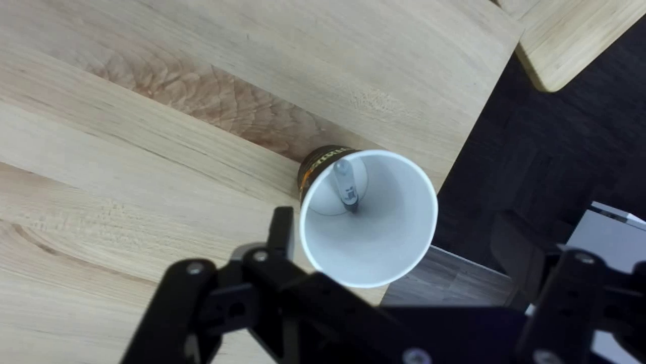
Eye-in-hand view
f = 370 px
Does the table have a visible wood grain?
Yes, it does.
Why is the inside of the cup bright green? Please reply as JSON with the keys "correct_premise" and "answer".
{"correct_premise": false, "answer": "The inside of the cup isn't green; it is white."}
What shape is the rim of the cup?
The rim of the cup is round.
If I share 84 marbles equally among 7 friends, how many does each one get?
Each friend gets 12 marbles.
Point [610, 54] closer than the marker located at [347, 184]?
No.
